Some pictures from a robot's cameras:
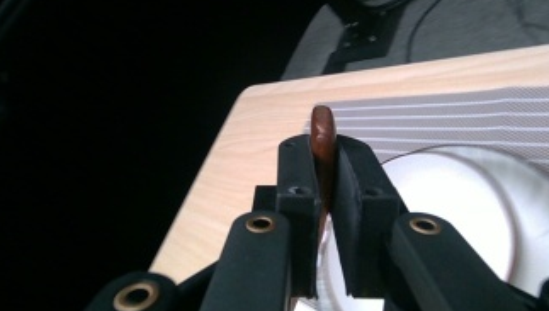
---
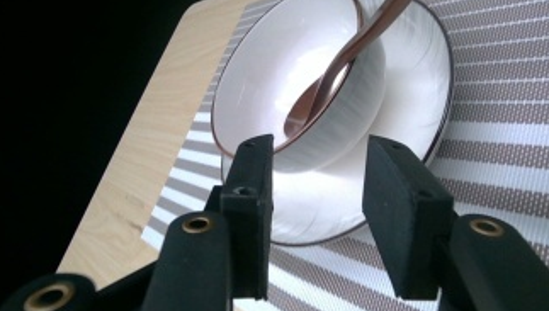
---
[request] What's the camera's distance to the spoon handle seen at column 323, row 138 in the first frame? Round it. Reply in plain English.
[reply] I'd say 9 cm.
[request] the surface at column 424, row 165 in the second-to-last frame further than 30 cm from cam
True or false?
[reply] False
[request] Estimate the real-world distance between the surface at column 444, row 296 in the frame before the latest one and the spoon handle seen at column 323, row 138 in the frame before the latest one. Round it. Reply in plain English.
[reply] Around 5 cm.
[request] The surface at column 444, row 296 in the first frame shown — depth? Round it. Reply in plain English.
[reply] About 5 cm.
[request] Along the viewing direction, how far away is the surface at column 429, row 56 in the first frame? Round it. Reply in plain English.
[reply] That's 121 cm.
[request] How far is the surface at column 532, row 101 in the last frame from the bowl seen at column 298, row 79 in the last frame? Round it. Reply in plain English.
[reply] approx 14 cm
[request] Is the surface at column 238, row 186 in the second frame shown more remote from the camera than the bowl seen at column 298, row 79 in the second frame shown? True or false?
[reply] False
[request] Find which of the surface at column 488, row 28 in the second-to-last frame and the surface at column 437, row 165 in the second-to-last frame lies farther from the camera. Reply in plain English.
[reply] That would be the surface at column 488, row 28 in the second-to-last frame.
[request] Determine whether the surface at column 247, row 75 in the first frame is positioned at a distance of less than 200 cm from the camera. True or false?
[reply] True
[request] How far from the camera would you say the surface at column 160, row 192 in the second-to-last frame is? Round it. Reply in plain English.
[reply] Roughly 113 cm from the viewpoint.
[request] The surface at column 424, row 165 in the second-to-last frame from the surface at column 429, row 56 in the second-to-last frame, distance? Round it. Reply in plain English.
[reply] I get 112 cm.
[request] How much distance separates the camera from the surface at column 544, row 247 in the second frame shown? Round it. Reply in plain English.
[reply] 16 cm or so.
